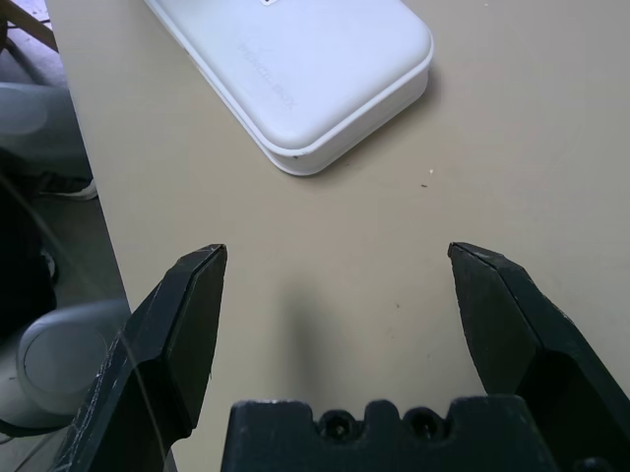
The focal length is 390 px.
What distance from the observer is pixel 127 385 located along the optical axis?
0.070 meters

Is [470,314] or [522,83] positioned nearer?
[470,314]

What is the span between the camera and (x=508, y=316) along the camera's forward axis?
0.088m

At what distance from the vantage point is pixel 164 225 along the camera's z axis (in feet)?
0.580

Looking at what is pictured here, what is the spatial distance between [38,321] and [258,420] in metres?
0.317

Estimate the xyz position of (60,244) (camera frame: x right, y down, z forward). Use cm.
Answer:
(-68.2, 2.5, 106.3)

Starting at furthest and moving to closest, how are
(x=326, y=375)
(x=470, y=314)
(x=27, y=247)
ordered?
(x=27, y=247)
(x=326, y=375)
(x=470, y=314)

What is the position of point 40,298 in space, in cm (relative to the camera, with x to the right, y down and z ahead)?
(-23.3, 5.5, 33.6)

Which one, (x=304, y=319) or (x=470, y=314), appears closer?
(x=470, y=314)

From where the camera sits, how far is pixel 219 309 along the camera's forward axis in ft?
0.374

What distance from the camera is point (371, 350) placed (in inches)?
6.01

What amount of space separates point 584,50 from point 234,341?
0.652 feet

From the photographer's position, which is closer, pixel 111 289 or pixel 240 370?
pixel 240 370

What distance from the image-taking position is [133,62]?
202 millimetres

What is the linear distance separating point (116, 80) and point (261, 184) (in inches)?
3.93

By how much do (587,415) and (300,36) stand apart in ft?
0.531

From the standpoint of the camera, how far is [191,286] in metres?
0.093

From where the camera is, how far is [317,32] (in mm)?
166

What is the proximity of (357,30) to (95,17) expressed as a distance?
0.491 feet

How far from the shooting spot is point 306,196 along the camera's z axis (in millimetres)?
172

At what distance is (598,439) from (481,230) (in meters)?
0.101

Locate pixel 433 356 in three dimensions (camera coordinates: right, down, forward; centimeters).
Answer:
(4.8, 4.7, 14.9)

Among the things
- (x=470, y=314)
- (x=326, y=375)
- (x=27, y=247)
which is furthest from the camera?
(x=27, y=247)
